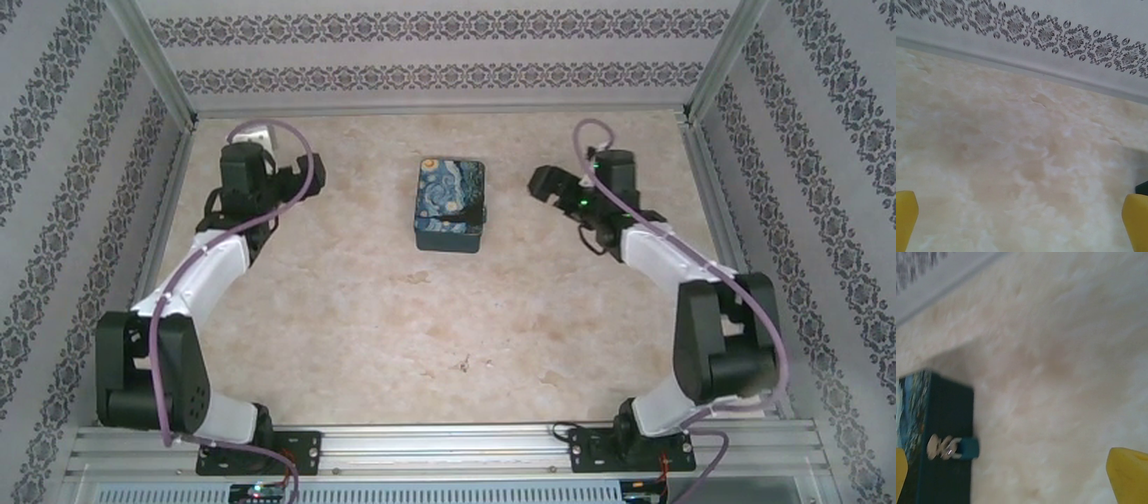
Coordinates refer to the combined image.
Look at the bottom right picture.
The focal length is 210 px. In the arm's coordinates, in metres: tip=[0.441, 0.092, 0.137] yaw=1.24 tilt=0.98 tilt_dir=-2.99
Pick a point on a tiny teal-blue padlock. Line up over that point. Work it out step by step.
Tiny teal-blue padlock: pixel (969, 447)
Where the gripper would land: (1082, 459)
Error right in the image ≈ -0.123 m
Error up in the image ≈ 0.014 m
Image right, in the arm's axes = (cos(yaw), sin(yaw)) = (cos(1.24), sin(1.24)) = (0.325, 0.946)
Image up, in the arm's axes = (-sin(yaw), cos(yaw)) = (-0.946, 0.325)
Move = error right × image right + error up × image up = -0.123 × (0.325, 0.946) + 0.014 × (-0.946, 0.325) = (-0.053, -0.112) m
Goal = tip + move = (0.441, 0.092) + (-0.053, -0.112) = (0.388, -0.020) m
Distance to move = √((-0.053)² + (-0.112)²) = 0.124 m
Lined up before moving (within 0.02 m)? 0.124 ≥ 0.02, so no
